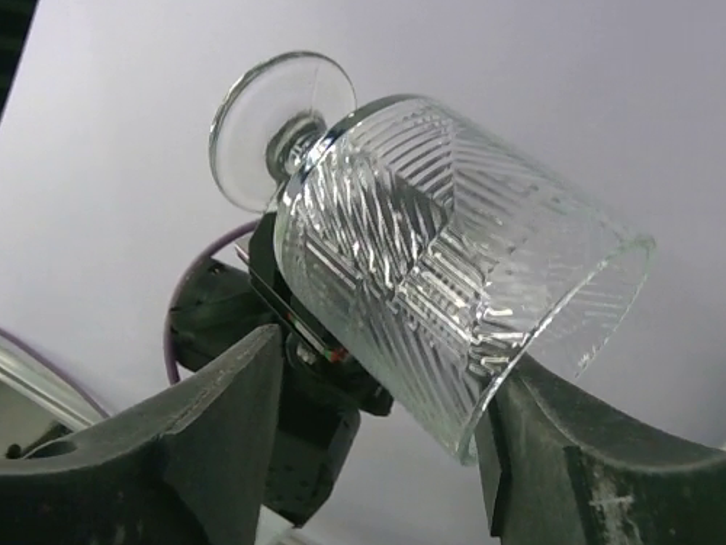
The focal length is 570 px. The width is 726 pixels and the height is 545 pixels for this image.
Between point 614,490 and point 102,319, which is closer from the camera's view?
point 614,490

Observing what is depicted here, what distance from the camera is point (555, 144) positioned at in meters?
0.574

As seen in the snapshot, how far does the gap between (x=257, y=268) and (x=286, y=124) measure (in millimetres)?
94

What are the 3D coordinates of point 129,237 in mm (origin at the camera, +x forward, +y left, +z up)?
(738, 294, 44)

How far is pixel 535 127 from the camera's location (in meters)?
0.574

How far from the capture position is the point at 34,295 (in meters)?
0.804

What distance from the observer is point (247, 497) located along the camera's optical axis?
116 millimetres

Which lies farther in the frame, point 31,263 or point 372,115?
point 31,263

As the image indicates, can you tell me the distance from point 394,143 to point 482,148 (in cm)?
2.1

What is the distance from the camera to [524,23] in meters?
0.548

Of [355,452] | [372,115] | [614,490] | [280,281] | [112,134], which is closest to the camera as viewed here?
[614,490]

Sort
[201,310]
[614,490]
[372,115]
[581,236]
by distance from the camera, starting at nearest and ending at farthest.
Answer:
1. [614,490]
2. [581,236]
3. [372,115]
4. [201,310]

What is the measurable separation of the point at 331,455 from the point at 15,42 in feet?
8.270

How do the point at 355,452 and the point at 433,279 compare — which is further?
the point at 355,452

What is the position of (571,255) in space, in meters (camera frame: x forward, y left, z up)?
(0.107, -0.040, 0.003)

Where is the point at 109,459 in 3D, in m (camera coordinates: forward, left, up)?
(0.070, 0.030, -0.022)

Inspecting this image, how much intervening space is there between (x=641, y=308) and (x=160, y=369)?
0.613m

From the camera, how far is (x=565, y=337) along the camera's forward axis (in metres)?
0.143

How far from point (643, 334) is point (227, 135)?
573 mm

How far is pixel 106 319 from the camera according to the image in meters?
0.785

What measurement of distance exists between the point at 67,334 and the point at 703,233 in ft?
2.653

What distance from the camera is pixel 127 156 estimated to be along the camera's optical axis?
70.5 cm

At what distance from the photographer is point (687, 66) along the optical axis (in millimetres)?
522
